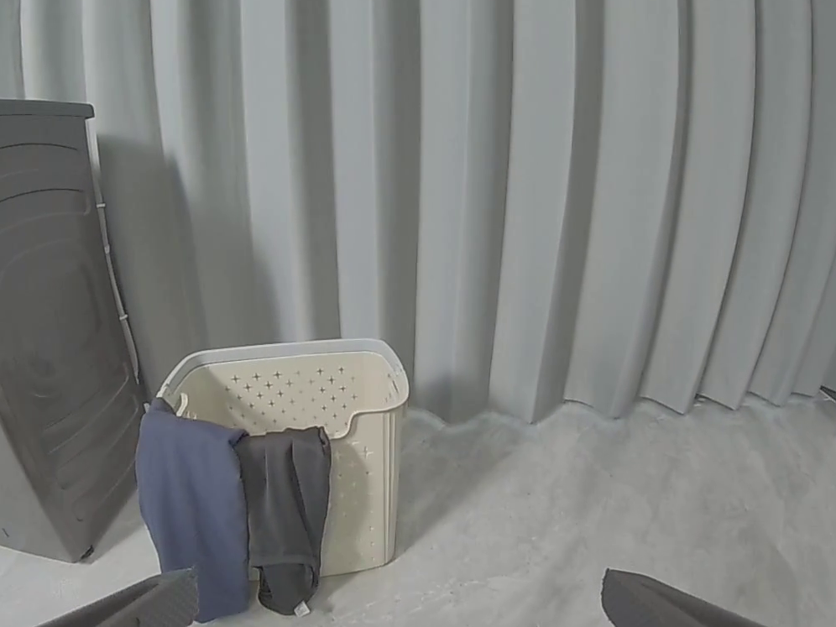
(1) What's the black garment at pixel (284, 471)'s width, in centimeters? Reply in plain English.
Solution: The black garment at pixel (284, 471) measures 11.1 centimeters across.
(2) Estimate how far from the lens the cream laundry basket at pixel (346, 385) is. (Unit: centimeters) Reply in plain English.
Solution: The estimated depth of the cream laundry basket at pixel (346, 385) from the camera is 83.2 centimeters.
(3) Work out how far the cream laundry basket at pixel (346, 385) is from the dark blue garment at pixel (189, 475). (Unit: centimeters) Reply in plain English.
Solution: Straight-line distance, the cream laundry basket at pixel (346, 385) to the dark blue garment at pixel (189, 475): 36.0 centimeters.
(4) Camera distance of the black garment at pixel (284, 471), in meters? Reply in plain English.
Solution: From the viewpoint of this photo, the black garment at pixel (284, 471) is 0.566 meters away.
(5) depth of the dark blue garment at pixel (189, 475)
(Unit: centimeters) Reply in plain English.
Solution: In this image, the depth of the dark blue garment at pixel (189, 475) is roughly 54.1 centimeters.
